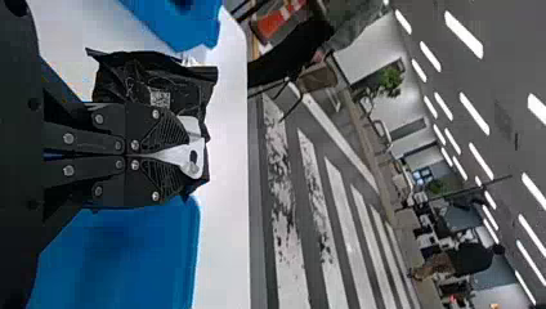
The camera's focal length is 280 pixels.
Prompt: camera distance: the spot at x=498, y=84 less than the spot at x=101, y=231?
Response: Nope.

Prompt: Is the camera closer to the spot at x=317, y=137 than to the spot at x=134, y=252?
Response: Nope.

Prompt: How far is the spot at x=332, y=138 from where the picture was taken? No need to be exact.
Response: Approximately 4.87 metres.

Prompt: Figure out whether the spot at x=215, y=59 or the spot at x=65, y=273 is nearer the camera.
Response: The spot at x=65, y=273.

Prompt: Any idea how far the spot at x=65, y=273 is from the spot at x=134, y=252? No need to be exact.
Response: Approximately 0.05 metres.

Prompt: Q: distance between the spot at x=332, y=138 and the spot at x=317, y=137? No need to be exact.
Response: Approximately 0.87 metres.

